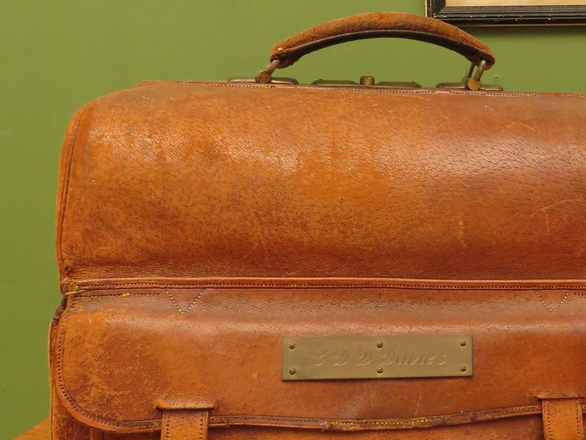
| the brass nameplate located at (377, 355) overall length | 11.9 cm |
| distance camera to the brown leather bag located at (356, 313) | 66.7 cm |
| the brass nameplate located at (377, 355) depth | 65.5 cm |
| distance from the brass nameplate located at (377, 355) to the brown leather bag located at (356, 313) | 3.1 cm |
